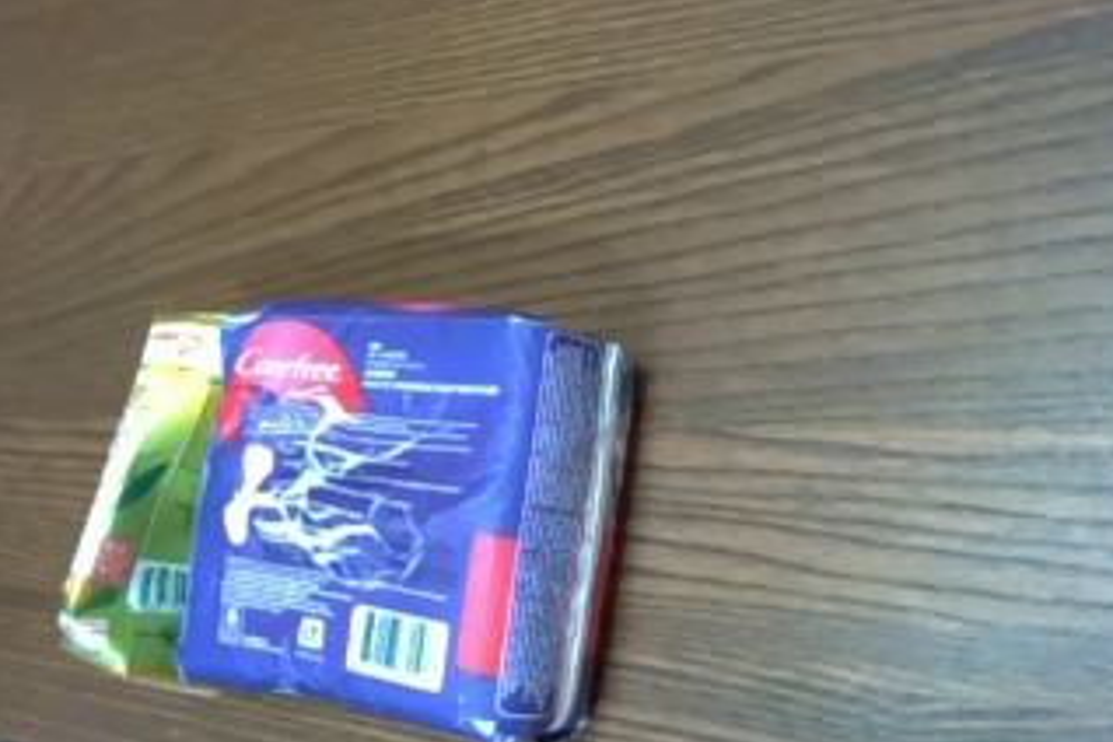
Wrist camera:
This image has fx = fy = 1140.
Looking at the image, the purple packet at (425,428) is positioned relative to the pale green packet at (134,544) in this vertical direction: up.
In the frame, the pale green packet at (134,544) relative to the purple packet at (425,428) is on the left.
